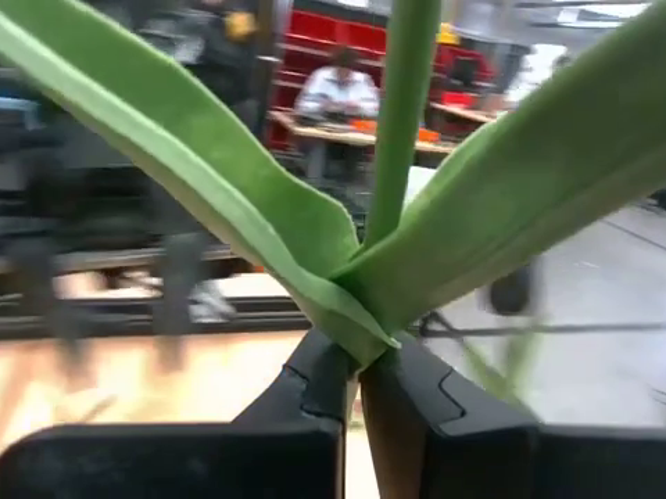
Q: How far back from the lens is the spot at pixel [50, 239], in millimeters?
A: Roughly 251mm.
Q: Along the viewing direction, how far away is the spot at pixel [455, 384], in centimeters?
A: Roughly 7.0cm.
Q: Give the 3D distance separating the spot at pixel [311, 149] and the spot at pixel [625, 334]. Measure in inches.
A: Roughly 93.1in.
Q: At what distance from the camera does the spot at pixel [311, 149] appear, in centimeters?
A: Roughly 328.1cm.
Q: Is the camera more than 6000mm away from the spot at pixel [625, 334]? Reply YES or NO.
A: NO.
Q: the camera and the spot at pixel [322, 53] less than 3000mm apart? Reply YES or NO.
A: NO.
